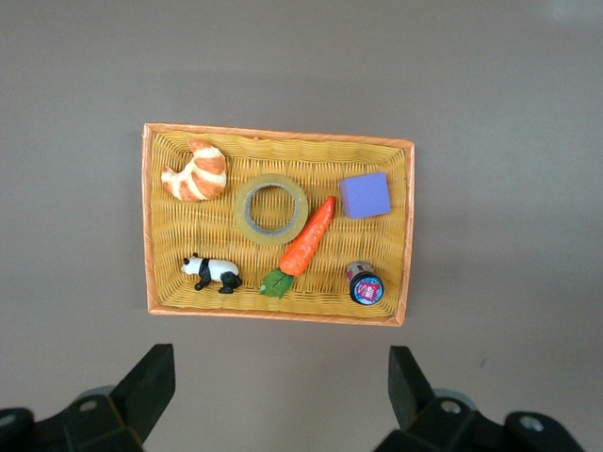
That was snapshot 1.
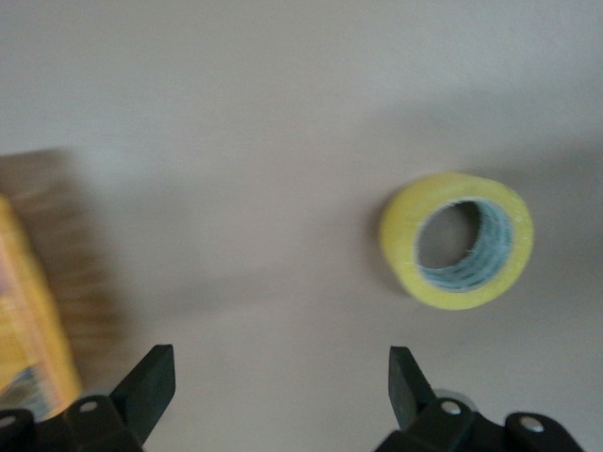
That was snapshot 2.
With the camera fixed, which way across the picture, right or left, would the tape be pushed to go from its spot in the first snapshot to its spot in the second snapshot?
Right
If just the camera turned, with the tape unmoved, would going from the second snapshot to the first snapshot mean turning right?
Yes
